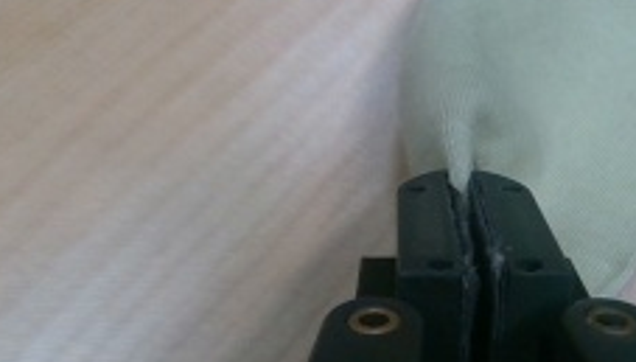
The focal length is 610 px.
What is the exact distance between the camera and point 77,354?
12.0 centimetres

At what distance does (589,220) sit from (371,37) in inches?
2.65

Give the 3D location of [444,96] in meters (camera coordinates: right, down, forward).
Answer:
(0.025, -0.017, 0.120)

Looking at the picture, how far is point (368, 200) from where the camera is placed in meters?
0.129

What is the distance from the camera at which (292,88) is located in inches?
5.56

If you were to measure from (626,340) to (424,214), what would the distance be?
3.5 centimetres

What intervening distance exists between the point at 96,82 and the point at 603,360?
4.79 inches

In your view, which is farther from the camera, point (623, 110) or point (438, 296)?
point (623, 110)

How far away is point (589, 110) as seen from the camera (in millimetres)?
122

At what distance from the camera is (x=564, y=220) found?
10.9 centimetres

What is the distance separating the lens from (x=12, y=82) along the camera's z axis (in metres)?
0.145

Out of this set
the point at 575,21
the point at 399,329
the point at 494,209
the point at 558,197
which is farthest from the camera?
the point at 575,21

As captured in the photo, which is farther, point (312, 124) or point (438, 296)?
point (312, 124)

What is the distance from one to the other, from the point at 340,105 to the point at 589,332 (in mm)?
85

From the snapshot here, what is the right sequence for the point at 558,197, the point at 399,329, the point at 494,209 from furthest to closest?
the point at 558,197, the point at 494,209, the point at 399,329

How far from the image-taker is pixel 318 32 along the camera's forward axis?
14.7 centimetres

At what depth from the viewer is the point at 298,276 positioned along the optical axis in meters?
0.124

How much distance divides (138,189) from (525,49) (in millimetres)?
88

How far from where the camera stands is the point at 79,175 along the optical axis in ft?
0.444

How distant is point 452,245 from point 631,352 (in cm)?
2.8

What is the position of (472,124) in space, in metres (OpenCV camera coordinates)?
(0.030, -0.011, 0.117)

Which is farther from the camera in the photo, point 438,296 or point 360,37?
point 360,37

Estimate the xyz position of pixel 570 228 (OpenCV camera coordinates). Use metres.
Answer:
(0.047, 0.009, 0.108)
